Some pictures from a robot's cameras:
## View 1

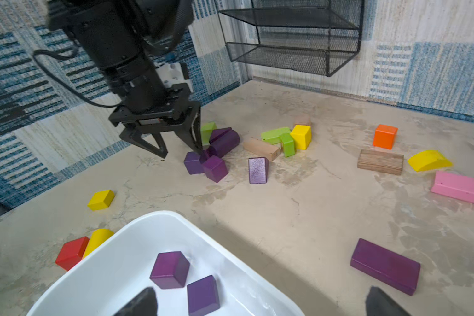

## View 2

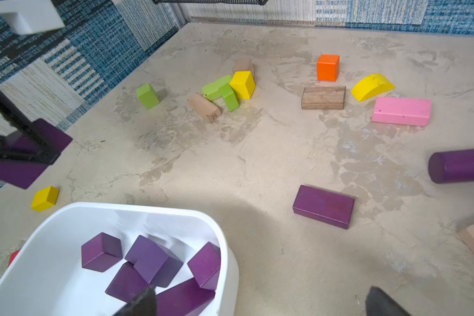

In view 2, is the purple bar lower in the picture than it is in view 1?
no
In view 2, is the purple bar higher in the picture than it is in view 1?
yes
